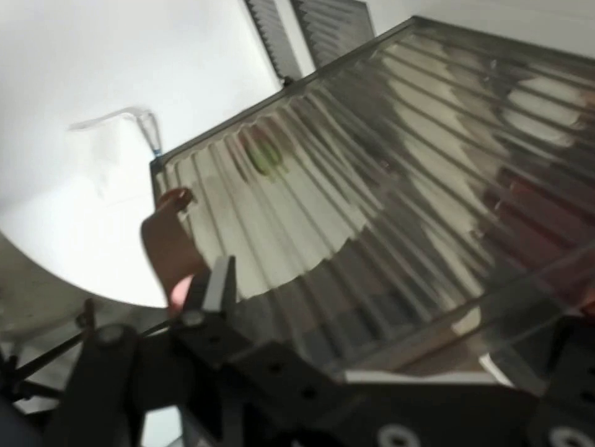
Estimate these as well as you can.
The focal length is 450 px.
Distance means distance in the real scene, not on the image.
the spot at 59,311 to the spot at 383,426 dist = 2.52 meters
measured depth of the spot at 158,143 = 0.88 meters
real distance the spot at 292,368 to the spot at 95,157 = 0.87 meters
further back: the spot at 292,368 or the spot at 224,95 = The spot at 224,95
